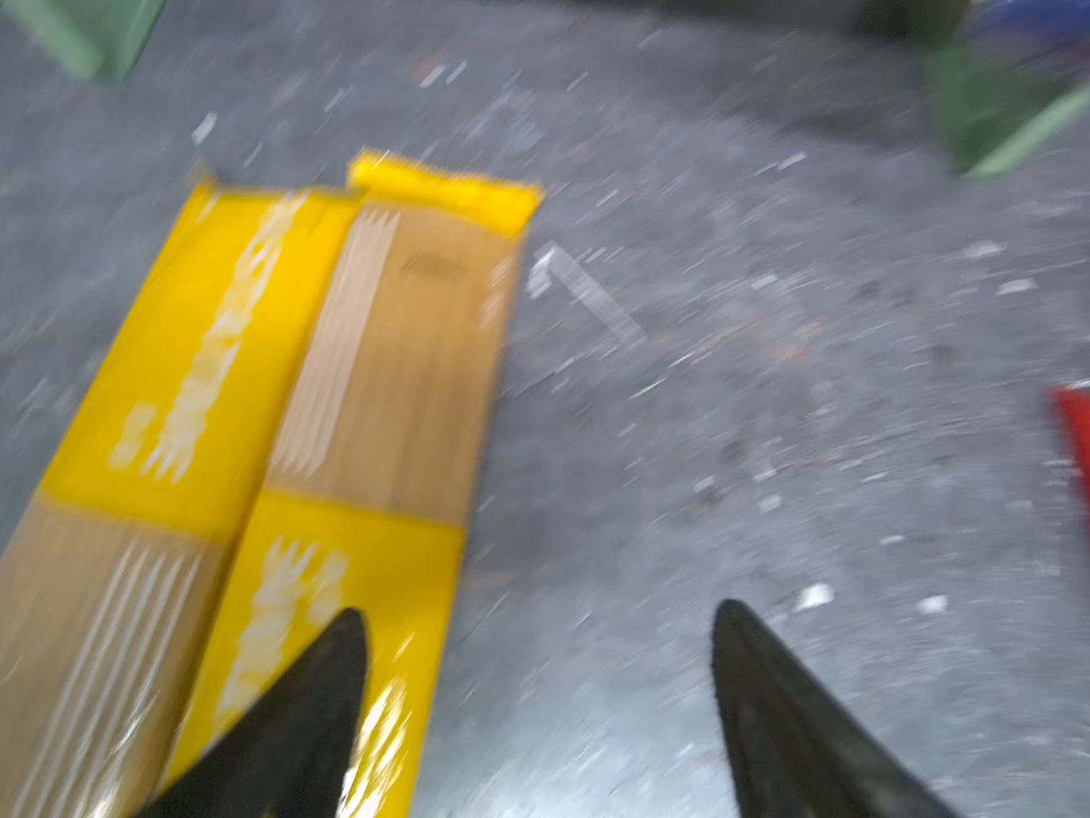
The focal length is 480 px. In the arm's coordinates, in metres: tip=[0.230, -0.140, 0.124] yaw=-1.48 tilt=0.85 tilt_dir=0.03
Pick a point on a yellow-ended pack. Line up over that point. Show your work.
Yellow-ended pack: at (356, 525)
Spot straight below the gripper: (521, 603)
Offset right in the image ≈ -0.064 m
Offset up in the image ≈ 0.027 m
Image right, in the arm's axes = (cos(yaw), sin(yaw)) = (cos(-1.48), sin(-1.48)) = (0.091, -0.996)
Image up, in the arm's axes = (-sin(yaw), cos(yaw)) = (0.996, 0.091)
Move = offset right × image right + offset up × image up = -0.064 × (0.091, -0.996) + 0.027 × (0.996, 0.091) = (0.021, 0.066) m
Goal = tip + move = (0.230, -0.140) + (0.021, 0.066) = (0.251, -0.074) m
Distance to move = √(0.021² + 0.066²) = 0.069 m
Lined up before the move (within 0.02 m)? 0.069 ≥ 0.02, so no
